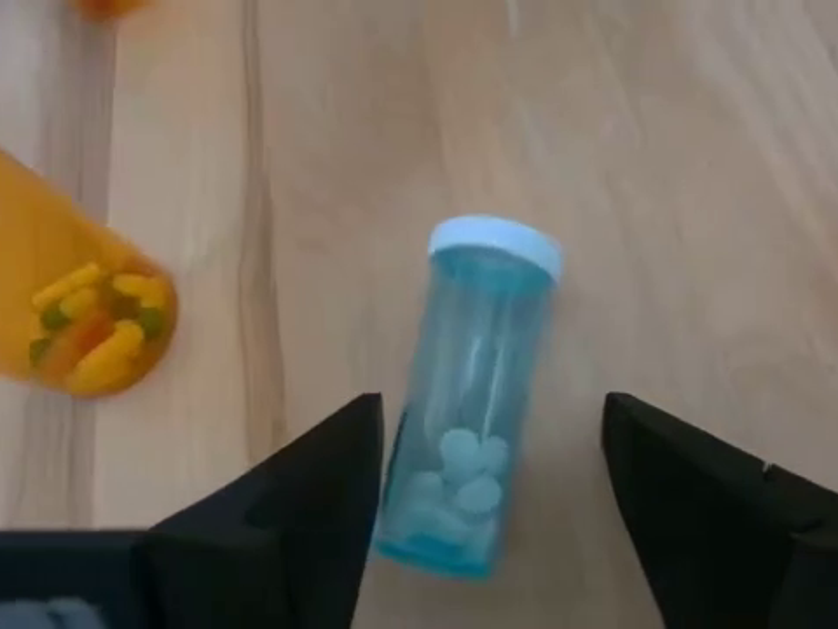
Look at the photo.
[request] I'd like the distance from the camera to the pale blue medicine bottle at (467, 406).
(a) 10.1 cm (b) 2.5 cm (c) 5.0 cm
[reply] a
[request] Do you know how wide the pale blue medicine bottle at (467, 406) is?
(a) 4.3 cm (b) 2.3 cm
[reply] b
